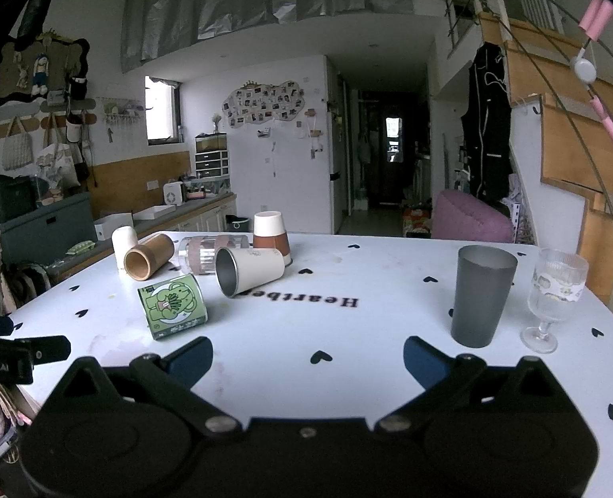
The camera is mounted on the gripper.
Depth of the grey tumbler at 481,296 from the viewer? (Unit: meters) Just the number.
Answer: 0.3
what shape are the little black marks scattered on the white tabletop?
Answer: hearts
depth of the point at 452,244
(Unit: meters) Just the number.
Answer: 0.7
How far is the point at 294,151 away from the point at 452,244? (Unit: meters) Just the number.
Answer: 2.5
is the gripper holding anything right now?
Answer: no, its jaws are open and not holding anything.
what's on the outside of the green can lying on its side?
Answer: a light green cartoon-like design
distance the grey tumbler at 481,296 and the point at 240,157
(Unit: meters) Just the number.
Answer: 3.1
